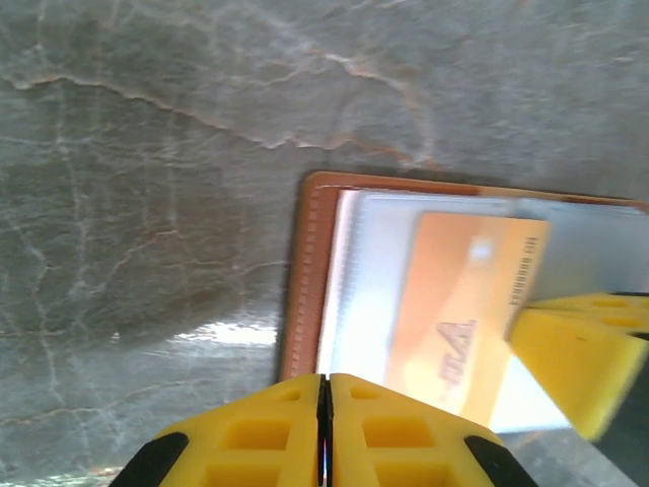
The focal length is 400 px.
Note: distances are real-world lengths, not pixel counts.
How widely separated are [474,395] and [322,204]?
0.319 feet

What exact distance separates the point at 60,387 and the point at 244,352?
45mm

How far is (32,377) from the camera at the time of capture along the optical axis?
0.092 meters

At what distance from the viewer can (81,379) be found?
97 mm

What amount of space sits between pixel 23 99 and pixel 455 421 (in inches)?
3.83

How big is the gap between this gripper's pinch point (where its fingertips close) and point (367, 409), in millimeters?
24

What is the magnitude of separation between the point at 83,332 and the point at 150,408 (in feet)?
0.096

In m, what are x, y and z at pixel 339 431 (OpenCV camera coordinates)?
(0.003, 0.030, 0.064)

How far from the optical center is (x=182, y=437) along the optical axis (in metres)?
0.062

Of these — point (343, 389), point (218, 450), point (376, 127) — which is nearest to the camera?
point (218, 450)

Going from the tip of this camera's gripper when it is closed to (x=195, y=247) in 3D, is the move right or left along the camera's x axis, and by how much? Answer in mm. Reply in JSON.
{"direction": "left", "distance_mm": 32}

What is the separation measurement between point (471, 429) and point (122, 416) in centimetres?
8.8

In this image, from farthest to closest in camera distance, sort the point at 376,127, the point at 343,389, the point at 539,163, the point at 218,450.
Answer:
the point at 539,163
the point at 376,127
the point at 343,389
the point at 218,450

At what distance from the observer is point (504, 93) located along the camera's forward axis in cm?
12.1

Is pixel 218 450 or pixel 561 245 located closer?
pixel 218 450

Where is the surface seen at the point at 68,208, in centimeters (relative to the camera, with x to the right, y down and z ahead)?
(-5.3, -0.8, 8.3)

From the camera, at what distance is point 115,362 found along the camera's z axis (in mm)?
99

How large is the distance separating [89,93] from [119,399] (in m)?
0.074

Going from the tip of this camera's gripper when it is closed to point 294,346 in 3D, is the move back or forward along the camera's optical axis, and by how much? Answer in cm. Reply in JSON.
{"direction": "forward", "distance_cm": 2.4}

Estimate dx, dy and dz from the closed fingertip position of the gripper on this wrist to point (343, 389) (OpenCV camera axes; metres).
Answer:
(0.004, -0.006, -0.014)

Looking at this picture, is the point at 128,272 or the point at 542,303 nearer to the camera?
the point at 128,272

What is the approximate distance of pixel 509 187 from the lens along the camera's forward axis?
13.5 centimetres

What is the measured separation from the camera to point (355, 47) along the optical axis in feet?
0.318

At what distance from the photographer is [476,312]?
0.136m

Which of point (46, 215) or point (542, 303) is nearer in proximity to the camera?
point (46, 215)

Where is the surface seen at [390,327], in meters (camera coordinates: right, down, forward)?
(0.023, 0.026, 0.126)

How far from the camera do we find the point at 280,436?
0.071 meters
